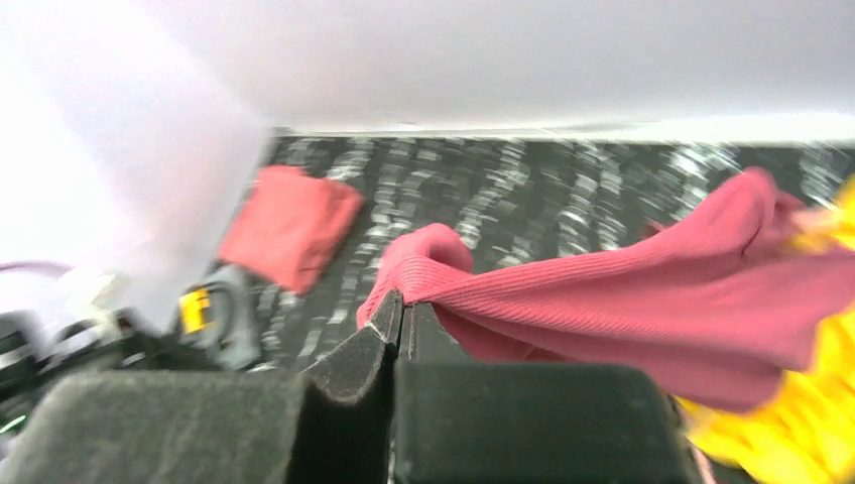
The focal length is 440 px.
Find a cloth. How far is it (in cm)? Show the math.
Pixel: (292, 224)
Edges: (264, 276), (315, 179)
Size in pixels = sqrt((315 - 264)^2 + (276 - 179)^2) = 110 px
True size ≈ 20.7 cm
Depth = focal length * true size / size in pixels = 440 * 20.7 / 110 = 82.8 cm
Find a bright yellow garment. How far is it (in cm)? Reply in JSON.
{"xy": [787, 443], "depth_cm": 34.2}
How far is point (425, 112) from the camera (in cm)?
78.2
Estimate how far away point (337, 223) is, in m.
0.792
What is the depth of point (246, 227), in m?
0.890
